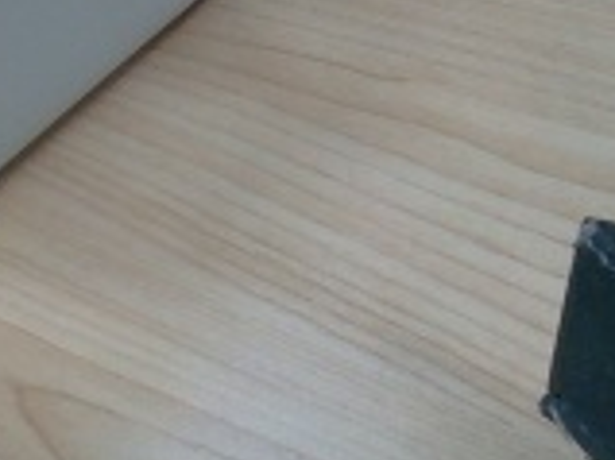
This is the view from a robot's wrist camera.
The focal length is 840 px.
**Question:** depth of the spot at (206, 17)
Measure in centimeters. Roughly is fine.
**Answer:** approximately 26 centimeters

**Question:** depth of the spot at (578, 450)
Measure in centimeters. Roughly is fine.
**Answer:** approximately 15 centimeters

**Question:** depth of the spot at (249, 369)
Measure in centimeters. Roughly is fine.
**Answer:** approximately 16 centimeters

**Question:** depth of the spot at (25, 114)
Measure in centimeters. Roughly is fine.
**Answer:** approximately 20 centimeters

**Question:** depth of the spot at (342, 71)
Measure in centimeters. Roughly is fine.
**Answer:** approximately 24 centimeters

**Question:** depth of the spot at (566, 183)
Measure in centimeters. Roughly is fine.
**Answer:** approximately 20 centimeters

